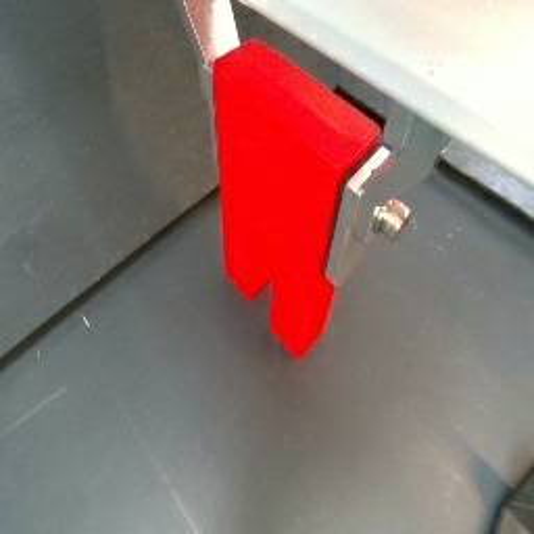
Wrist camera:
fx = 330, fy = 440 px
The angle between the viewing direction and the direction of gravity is 37°.
